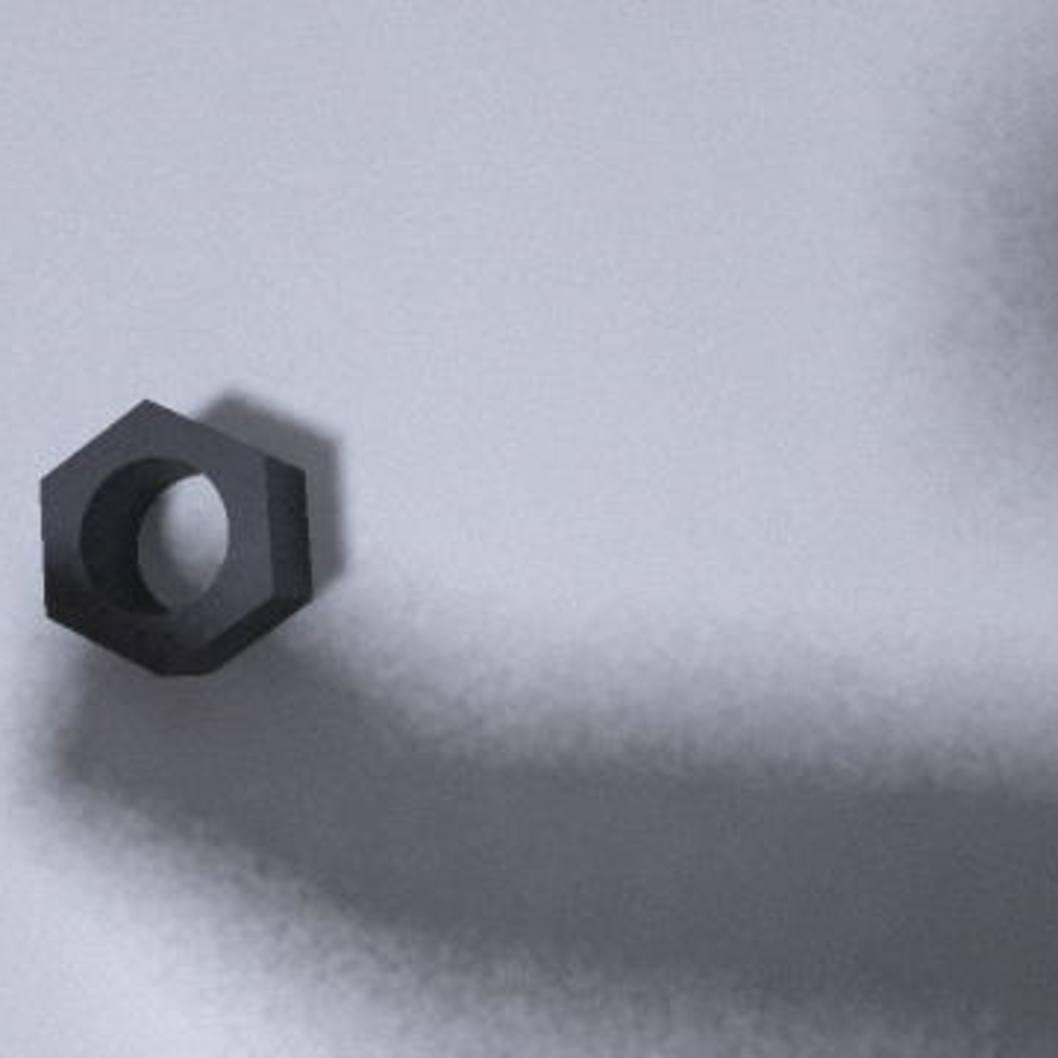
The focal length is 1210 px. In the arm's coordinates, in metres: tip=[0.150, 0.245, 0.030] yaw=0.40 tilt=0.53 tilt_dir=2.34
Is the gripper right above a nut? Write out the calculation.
Nut: at (113, 518)
Spot straight below the gripper: (500, 734)
Gap right in the picture ≈ -0.043 m
Gap up in the picture ≈ 0.024 m
Picture right, in the arm's axes = (cos(yaw), sin(yaw)) = (cos(0.40), sin(0.40)) = (0.921, 0.389)
Picture up, in the arm's axes = (-sin(yaw), cos(yaw)) = (-0.389, 0.921)
Move = gap right · picture right + gap up · picture up = -0.043 · (0.921, 0.389) + 0.024 · (-0.389, 0.921) = (-0.049, 0.005) m
Target = tip + move = (0.150, 0.245) + (-0.049, 0.005) = (0.101, 0.250) m
Length of the move = √((-0.049)² + 0.005²) = 0.049 m
Lined up (within 0.02 m)? 0.049 ≥ 0.02, so no
